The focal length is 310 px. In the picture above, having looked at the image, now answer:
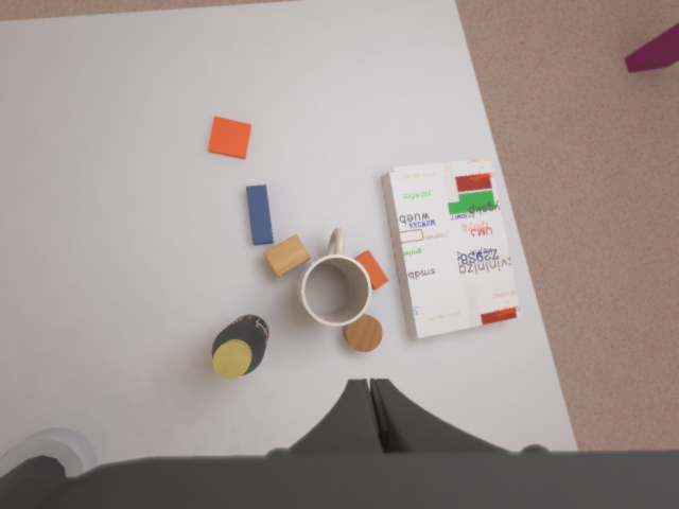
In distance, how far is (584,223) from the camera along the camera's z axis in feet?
4.56

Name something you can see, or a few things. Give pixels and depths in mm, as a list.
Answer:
- tile (229,138): 403 mm
- cylinder (363,333): 389 mm
- book (449,246): 416 mm
- mug (334,285): 414 mm
- block (286,256): 373 mm
- bottle (238,349): 262 mm

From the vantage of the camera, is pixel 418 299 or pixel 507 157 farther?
pixel 507 157

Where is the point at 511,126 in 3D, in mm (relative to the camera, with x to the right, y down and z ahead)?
(755, -560, 1369)

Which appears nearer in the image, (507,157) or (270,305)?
(270,305)

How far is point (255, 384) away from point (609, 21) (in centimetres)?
223.5

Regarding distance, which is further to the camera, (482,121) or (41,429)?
(482,121)

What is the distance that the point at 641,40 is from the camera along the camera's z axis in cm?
155.0

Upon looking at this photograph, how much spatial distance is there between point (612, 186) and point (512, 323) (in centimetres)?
146.0

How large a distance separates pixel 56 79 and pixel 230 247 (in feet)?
0.95

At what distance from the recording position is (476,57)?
4.493 ft

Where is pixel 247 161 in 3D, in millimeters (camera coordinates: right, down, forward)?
(-121, -123, 413)

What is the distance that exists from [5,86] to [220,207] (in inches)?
11.05

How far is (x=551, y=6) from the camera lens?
57.81 inches

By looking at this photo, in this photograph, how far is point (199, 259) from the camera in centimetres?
39.1

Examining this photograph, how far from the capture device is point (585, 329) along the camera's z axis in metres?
1.34

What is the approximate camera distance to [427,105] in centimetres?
46.8

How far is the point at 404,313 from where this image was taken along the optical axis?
1.414 feet
